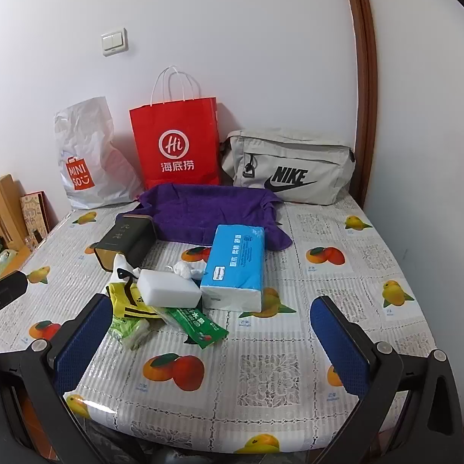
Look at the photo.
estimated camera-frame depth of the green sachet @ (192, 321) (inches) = 12.2
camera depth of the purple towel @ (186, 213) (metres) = 0.596
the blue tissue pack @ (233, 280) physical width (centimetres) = 8.5
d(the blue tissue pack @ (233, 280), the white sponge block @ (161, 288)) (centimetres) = 10.2
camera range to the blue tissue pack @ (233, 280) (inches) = 12.8
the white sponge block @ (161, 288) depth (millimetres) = 289
